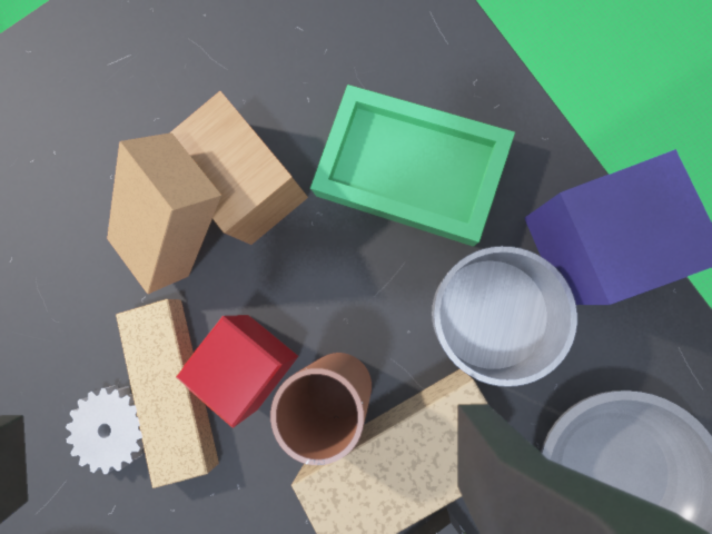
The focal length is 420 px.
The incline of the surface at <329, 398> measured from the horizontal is 0 degrees.
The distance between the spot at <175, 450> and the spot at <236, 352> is 0.075 m.
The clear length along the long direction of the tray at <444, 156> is 0.084 m.
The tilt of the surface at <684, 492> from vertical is 48 degrees.
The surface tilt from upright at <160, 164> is 44 degrees.
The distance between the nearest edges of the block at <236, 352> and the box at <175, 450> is 0.007 m.
